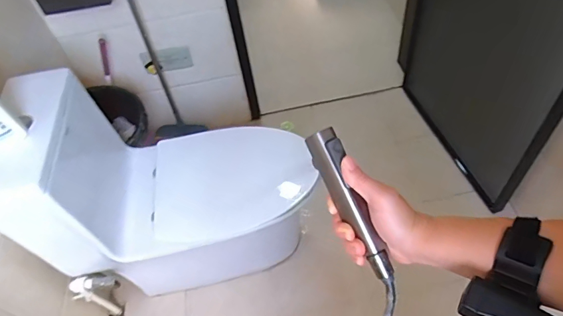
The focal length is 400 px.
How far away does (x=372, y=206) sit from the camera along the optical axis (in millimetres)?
402

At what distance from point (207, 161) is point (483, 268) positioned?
0.902 metres

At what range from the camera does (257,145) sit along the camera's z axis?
1197mm

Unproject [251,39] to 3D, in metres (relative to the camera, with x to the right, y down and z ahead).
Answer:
(-0.168, -0.660, 2.251)

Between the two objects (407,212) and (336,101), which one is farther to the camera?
(336,101)

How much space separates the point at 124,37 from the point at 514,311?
55.19 inches

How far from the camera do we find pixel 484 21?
147.8 cm

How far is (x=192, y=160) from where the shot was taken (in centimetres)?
116.2

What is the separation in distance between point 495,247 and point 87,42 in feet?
4.649

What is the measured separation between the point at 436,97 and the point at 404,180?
39.7 centimetres

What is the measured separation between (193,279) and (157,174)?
1.302 feet

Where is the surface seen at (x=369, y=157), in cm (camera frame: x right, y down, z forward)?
(37.9, -0.1, 174.0)

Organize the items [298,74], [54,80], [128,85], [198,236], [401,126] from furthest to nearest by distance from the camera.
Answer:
[298,74] > [401,126] > [128,85] > [198,236] > [54,80]

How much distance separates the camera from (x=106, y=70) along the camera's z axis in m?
1.399

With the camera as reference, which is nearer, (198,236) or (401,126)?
(198,236)

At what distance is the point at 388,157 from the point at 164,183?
986 mm

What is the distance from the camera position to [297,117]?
72.98 inches

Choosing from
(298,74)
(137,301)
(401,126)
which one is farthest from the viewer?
(298,74)

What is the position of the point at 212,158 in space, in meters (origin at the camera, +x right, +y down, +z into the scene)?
(-0.202, 0.003, 1.175)

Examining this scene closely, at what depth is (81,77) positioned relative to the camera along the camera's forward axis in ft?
4.826

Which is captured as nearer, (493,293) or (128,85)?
(493,293)

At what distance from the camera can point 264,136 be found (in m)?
1.205

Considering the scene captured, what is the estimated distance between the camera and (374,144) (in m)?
1.750
